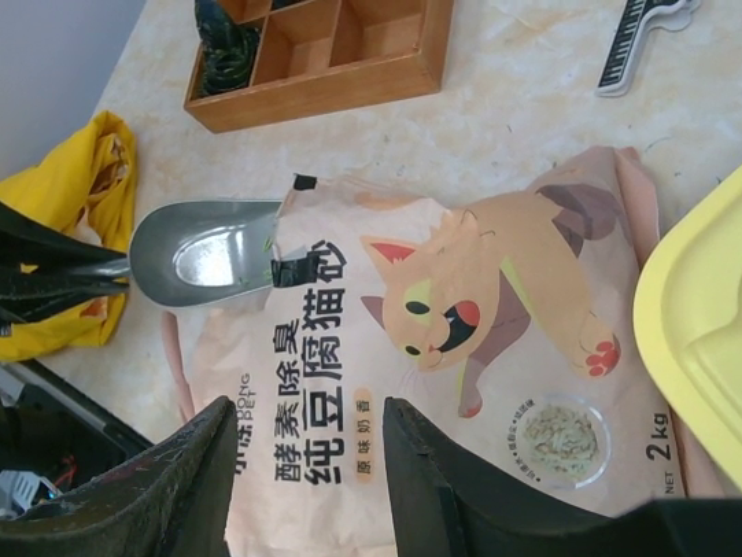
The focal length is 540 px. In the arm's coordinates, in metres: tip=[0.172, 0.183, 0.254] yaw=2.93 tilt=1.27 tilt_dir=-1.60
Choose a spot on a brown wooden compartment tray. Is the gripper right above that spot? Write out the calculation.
Brown wooden compartment tray: at (331, 55)
Spot straight below the gripper: (501, 477)
Gap right in the picture ≈ -0.095 m
Gap up in the picture ≈ 0.356 m
Picture right, in the arm's axes = (cos(yaw), sin(yaw)) = (cos(2.93), sin(2.93)) = (-0.978, 0.210)
Picture up, in the arm's axes = (-sin(yaw), cos(yaw)) = (-0.210, -0.978)
Move = gap right · picture right + gap up · picture up = -0.095 · (-0.978, 0.210) + 0.356 · (-0.210, -0.978) = (0.018, -0.368) m
Target = tip + move = (0.172, 0.183) + (0.018, -0.368) = (0.190, -0.185) m
Length of the move = √(0.018² + (-0.368)²) = 0.368 m
Lined up (within 0.02 m)? 0.368 ≥ 0.02, so no
